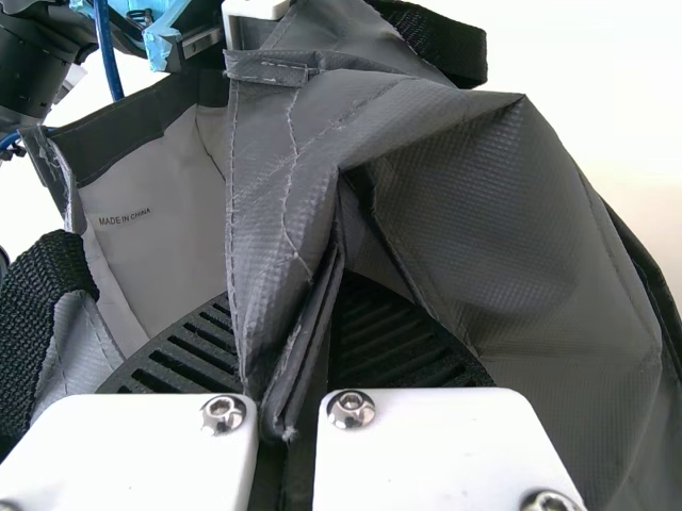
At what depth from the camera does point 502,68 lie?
0.450 meters

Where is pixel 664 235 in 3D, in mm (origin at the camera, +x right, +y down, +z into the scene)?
(292, -17, 374)

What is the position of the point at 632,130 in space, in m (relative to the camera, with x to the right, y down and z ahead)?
(0.287, -0.123, 0.408)

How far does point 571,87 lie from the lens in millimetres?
416

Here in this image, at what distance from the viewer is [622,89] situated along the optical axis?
38.8 cm

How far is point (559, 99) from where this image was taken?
1.419ft

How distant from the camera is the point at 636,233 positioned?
1.281 ft

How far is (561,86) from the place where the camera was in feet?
1.387

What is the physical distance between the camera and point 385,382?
0.081 meters

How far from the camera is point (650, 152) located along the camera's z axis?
41.5 cm

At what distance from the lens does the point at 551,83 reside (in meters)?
0.427

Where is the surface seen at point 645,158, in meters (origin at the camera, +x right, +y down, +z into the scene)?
(0.311, -0.099, 0.424)
